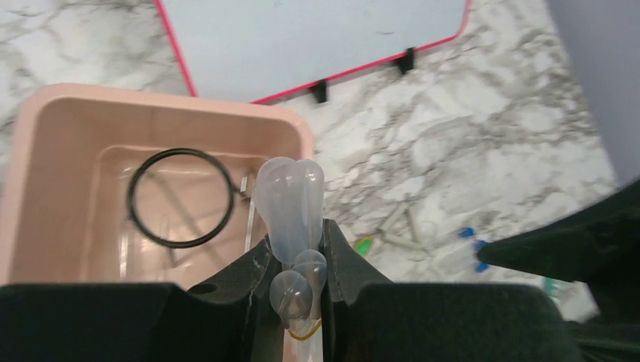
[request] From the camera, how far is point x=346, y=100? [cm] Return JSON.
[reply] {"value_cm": 46.8}
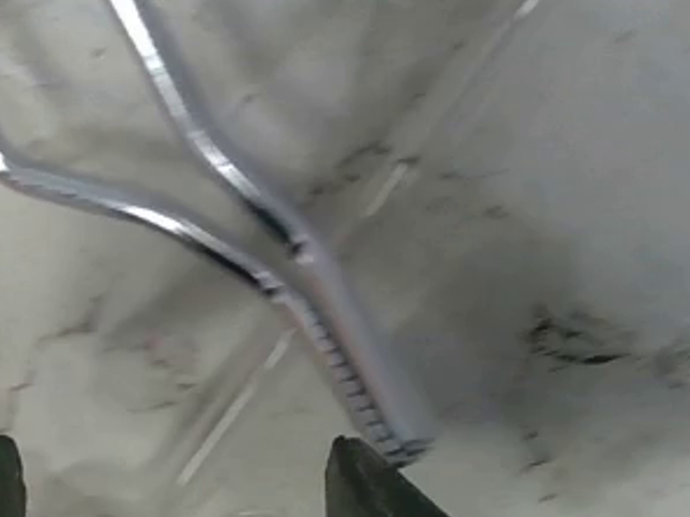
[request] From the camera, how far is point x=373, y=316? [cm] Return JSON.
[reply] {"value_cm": 14.9}
